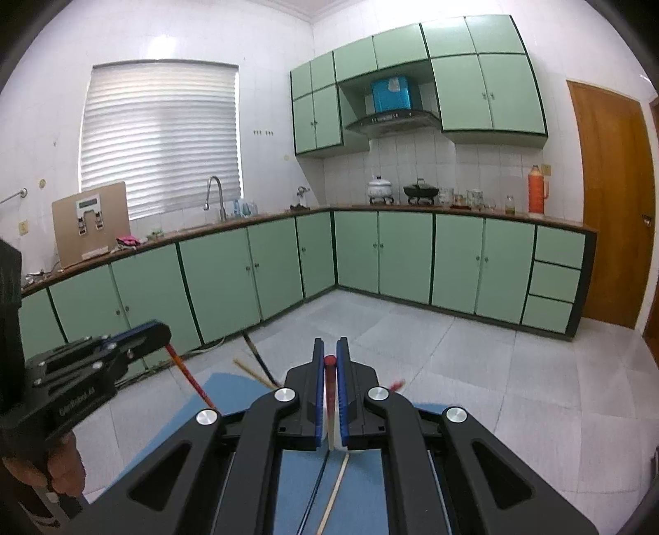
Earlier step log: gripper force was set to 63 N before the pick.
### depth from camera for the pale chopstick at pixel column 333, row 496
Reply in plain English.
The image puts the pale chopstick at pixel column 333, row 496 at a depth of 27 centimetres.

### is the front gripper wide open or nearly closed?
nearly closed

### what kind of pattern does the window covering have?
It has horizontal slats running across it.

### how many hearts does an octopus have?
An octopus has three hearts.

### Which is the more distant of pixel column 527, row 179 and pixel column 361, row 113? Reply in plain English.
Comparing how far pixel column 527, row 179 and pixel column 361, row 113 are from the camera, the farther is pixel column 361, row 113.

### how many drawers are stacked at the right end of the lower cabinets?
three

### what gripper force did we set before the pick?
63 N

